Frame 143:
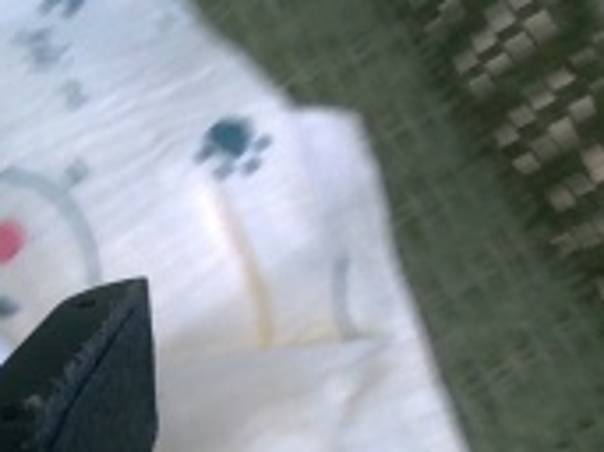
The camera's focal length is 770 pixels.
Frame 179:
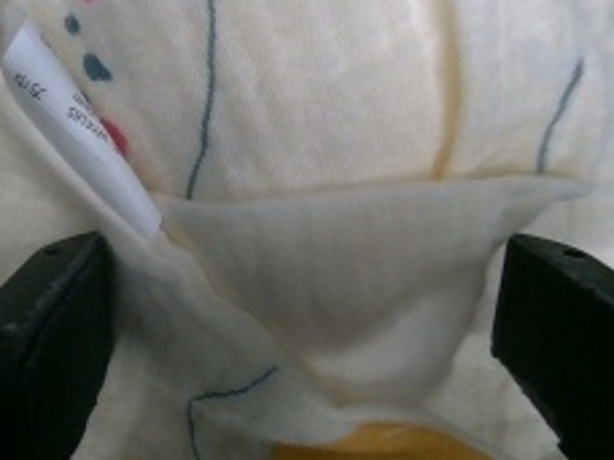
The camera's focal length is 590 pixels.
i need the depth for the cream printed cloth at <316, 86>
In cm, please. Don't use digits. ten centimetres
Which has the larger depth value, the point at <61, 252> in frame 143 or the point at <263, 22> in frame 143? the point at <263, 22> in frame 143
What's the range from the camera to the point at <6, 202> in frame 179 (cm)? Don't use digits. nine centimetres
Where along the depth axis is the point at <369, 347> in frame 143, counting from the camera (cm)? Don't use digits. nineteen centimetres
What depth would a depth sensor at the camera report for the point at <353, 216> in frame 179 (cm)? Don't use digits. nine centimetres
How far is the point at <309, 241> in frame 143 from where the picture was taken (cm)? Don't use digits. nineteen centimetres
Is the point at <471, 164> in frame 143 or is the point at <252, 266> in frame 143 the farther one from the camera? the point at <471, 164> in frame 143
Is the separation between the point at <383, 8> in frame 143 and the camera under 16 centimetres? nope
